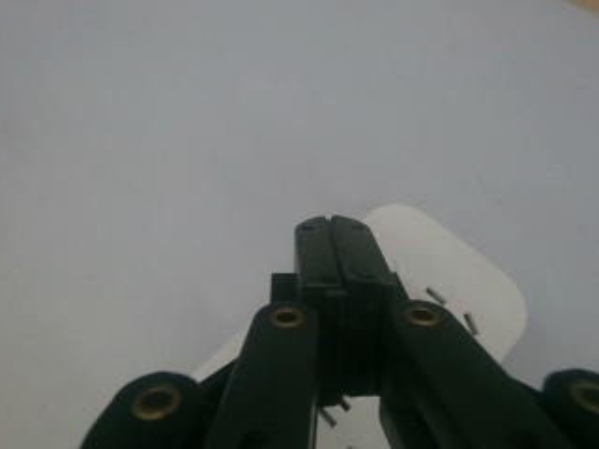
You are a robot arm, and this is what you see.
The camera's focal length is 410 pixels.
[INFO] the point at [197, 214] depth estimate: 19.5 centimeters
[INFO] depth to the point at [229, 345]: 13.1 centimeters
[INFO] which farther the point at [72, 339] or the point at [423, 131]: The point at [423, 131]
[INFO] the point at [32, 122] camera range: 22.5 centimeters
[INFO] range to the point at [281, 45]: 25.3 centimeters
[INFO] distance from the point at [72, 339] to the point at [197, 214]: 7.6 centimeters
